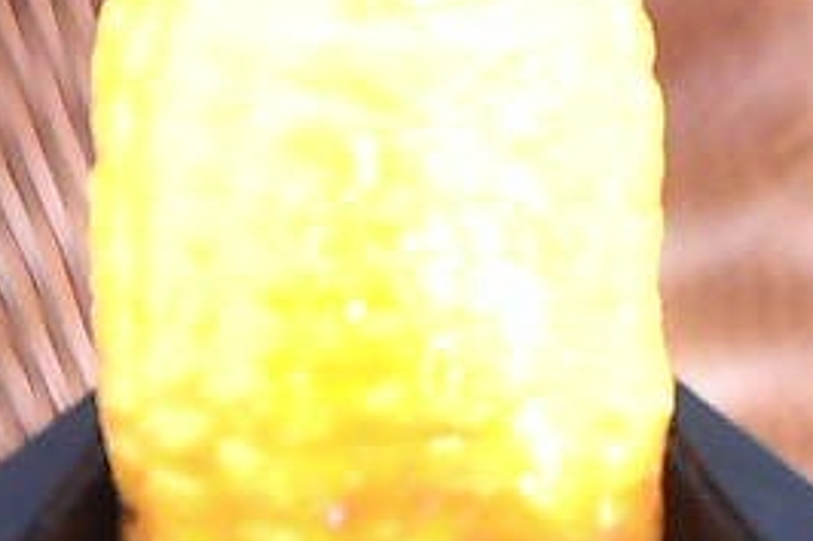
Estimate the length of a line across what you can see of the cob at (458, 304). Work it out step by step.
Physical size: about 4.0 cm
Endpoints: (96, 304), (658, 304)
Size in pixels = 658 - 96 = 562 px
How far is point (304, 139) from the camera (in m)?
0.088
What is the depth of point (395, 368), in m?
0.086
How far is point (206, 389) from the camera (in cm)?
9.0
